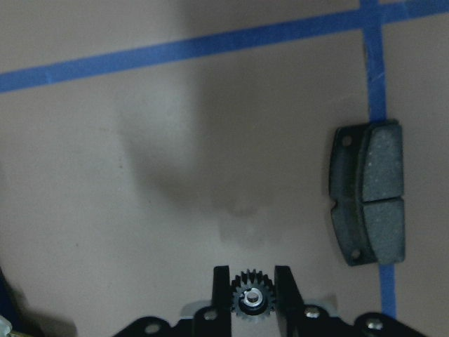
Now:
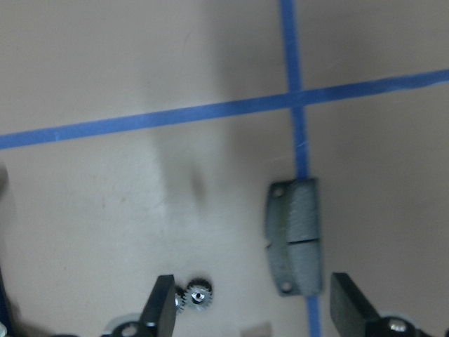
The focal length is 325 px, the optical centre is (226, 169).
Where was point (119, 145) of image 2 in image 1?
[136, 86]
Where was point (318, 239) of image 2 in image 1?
[400, 197]
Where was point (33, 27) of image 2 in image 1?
out of view
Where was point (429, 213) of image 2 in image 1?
out of view
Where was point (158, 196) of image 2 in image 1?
[192, 152]
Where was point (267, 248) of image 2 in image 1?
[331, 210]
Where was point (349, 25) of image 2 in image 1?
out of view
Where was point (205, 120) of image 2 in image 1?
[250, 45]
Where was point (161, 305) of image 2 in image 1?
on the gripper
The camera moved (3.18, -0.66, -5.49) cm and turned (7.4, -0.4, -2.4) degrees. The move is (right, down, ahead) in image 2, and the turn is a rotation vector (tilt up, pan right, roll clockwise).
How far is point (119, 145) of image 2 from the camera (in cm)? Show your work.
Match in image 1: (136, 86)
Lens distortion: small
Corrected for the turn = (136, 86) rotated by (-7.4, 0.4, 2.4) degrees = (143, 126)
Disparity in x = 143 - 119 = 24 px
Pixels from centre = 143 - 226 = -83 px
Depth = (focal length · move right - pixels from centre · move ahead) / disparity = (325 · 3.18 - (-83) · (-5.49)) / 24 = (1033.5 - 455.67) / 24 = 577.83 / 24 = 24.1 cm
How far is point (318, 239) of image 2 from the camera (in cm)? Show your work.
Match in image 1: (400, 197)
Lens distortion: small
Corrected for the turn = (400, 197) rotated by (-7.4, 0.4, 2.4) degrees = (404, 248)
Disparity in x = 404 - 318 = 86 px
Pixels from centre = 404 - 226 = 178 px
Depth = (focal length · move right - pixels from centre · move ahead) / disparity = (325 · 3.18 - 178 · (-5.49)) / 86 = (1033.5 - (-977.22)) / 86 = 2010.72 / 86 = 23.4 cm
